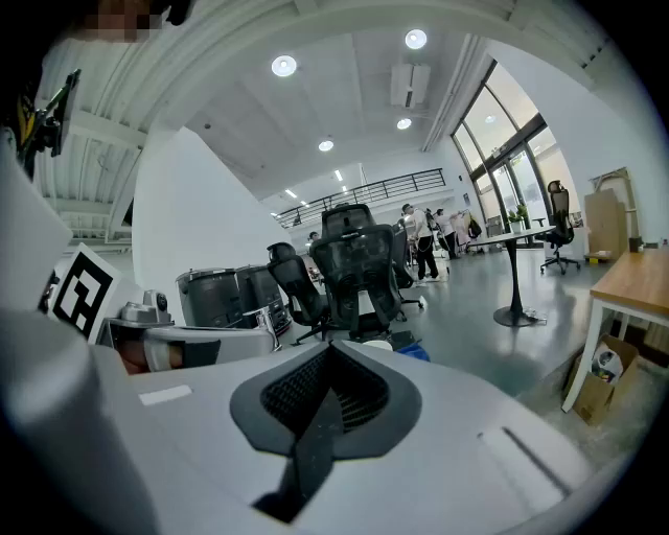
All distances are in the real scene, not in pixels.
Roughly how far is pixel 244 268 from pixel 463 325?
2583mm

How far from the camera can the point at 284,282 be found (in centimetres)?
148.8

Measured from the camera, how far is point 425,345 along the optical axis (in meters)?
1.109

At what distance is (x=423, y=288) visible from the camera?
97.86 inches

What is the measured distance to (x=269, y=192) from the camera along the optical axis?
566.6 cm

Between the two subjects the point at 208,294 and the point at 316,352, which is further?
the point at 208,294

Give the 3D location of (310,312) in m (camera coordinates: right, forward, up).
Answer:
(-0.213, 1.414, -0.445)

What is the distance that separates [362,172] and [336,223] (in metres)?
5.759

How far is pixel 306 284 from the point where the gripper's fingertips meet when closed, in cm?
132.6

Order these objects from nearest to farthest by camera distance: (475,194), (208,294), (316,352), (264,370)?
(264,370) → (316,352) → (208,294) → (475,194)

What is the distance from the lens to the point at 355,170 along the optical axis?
5.450 metres

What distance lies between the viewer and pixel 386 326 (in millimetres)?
949

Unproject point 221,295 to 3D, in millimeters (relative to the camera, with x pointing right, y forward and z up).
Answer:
(-1079, 1309, -291)

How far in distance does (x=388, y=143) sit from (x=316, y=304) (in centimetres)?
627.1

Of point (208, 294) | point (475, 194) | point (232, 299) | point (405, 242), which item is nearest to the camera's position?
point (208, 294)

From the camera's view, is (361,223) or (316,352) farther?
(361,223)

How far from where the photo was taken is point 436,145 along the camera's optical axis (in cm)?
444.8

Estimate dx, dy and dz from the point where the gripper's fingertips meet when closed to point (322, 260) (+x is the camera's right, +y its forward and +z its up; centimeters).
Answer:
(-6.3, 85.1, 7.8)

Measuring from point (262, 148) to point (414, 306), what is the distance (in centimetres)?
580.9

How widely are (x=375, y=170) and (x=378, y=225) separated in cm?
570.1

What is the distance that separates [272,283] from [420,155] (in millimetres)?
6620

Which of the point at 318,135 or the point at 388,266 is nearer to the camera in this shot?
the point at 388,266

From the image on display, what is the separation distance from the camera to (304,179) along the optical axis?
18.192ft

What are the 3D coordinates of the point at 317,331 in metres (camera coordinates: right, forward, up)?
(-0.194, 1.743, -0.778)

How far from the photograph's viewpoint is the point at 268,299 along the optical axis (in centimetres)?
208.1

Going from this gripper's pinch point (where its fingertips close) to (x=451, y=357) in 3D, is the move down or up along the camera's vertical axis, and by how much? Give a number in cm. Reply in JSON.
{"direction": "down", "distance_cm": 60.5}

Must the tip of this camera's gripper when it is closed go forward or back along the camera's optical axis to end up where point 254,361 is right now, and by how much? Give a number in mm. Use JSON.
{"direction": "back", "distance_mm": 34}
